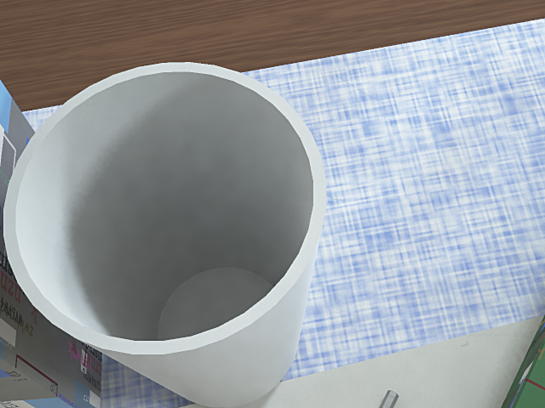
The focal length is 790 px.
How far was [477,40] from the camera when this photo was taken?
0.34 metres

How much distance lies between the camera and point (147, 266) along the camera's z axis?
0.876 feet

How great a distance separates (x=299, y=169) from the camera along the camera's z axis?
0.661 feet

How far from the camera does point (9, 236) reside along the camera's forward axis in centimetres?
18.5

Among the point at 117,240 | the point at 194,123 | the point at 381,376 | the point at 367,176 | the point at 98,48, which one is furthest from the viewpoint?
the point at 98,48

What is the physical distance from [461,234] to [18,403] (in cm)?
16.8

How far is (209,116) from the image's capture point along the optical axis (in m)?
0.22

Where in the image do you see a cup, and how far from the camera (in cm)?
(173,227), 26.3 cm

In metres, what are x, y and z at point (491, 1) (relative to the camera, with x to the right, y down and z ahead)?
(0.354, -0.328, 1.271)

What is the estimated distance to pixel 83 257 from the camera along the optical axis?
225 millimetres

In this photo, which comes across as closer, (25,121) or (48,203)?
(48,203)

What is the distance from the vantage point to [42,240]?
200mm

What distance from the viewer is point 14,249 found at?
0.602 ft

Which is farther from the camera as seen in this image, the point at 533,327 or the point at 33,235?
the point at 533,327

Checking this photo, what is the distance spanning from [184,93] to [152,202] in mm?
50

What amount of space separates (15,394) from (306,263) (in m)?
0.11

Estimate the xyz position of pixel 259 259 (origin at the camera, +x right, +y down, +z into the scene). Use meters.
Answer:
(-0.005, 0.020, 0.280)

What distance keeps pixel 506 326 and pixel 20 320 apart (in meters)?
0.17
